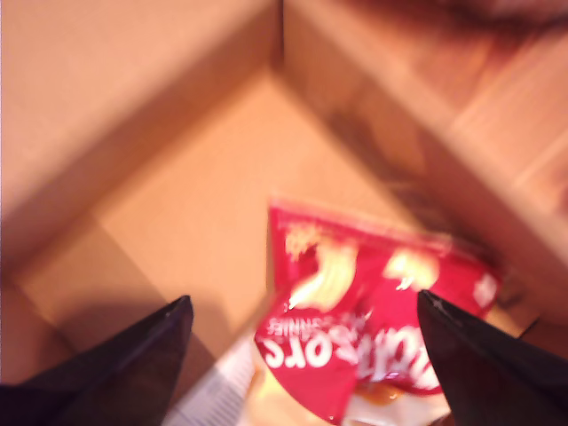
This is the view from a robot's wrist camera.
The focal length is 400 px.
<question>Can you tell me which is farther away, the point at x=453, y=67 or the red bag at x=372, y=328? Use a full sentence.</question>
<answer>Depth comparison of the point at x=453, y=67 and the red bag at x=372, y=328: the farther is the point at x=453, y=67.</answer>
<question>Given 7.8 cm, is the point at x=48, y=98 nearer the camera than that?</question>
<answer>Nope.</answer>
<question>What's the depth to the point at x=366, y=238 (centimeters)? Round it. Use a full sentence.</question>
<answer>From the lens, the point at x=366, y=238 is about 18 cm away.</answer>
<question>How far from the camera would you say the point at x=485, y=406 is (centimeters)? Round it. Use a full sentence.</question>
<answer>In this image, the depth of the point at x=485, y=406 is roughly 9 cm.</answer>
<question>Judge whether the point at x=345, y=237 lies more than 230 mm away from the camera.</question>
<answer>Nope.</answer>
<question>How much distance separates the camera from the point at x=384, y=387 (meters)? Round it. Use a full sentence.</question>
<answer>The point at x=384, y=387 lies at roughly 0.15 m from the camera.</answer>
